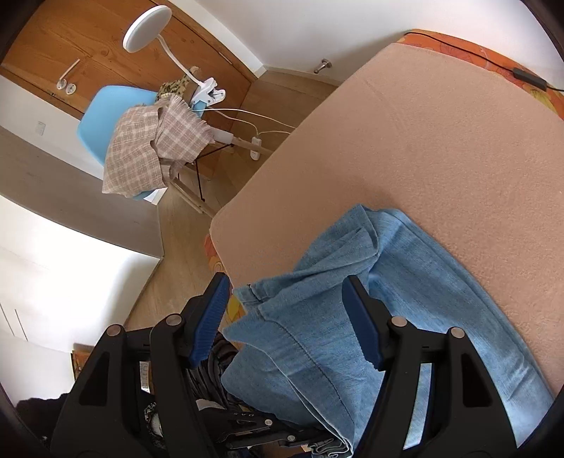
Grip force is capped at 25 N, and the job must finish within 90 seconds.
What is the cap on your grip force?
25 N
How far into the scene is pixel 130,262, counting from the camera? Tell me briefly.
Approximately 109.6 centimeters.
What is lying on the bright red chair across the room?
The chair is light blue; a checked cloth is on it.
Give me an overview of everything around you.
A blue denim garment lies partly bunched up on a flat tan surface, with your black gripper fingers right by it. Beyond the surface there is a wooden floor, a light blue chair with a checked cloth over it, and a white lamp with a round head. Wooden doors and white walls are in the background.
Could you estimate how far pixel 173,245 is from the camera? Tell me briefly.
Roughly 121.5 centimeters from the viewpoint.
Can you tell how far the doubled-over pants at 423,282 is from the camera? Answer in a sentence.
I'd say 15.5 centimeters.
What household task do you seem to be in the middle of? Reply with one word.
Folding
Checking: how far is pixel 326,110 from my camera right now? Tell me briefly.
30.7 centimeters, roughly.
